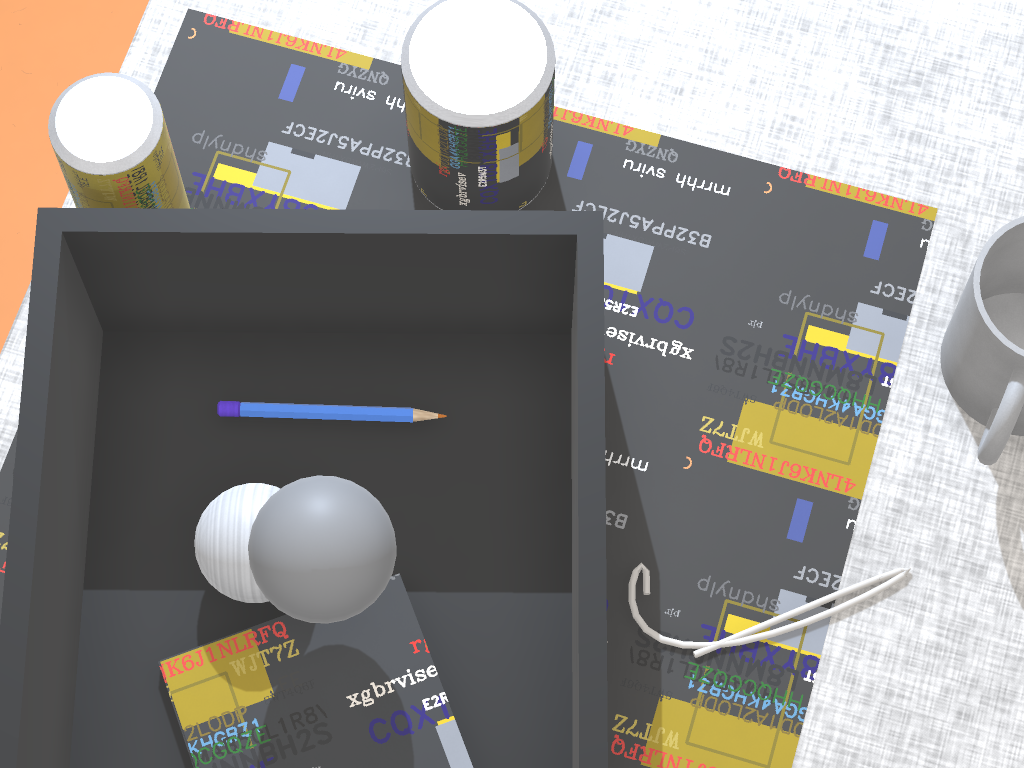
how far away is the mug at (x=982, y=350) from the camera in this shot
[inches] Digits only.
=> 44.0
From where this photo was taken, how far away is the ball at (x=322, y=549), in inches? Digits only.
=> 40.9
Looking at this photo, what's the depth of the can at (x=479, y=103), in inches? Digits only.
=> 44.1
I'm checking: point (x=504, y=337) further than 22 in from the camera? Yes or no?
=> Yes.
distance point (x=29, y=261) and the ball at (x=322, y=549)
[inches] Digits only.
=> 38.2
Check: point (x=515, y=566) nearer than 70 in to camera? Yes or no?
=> Yes.
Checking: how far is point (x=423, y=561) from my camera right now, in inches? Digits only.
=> 45.2
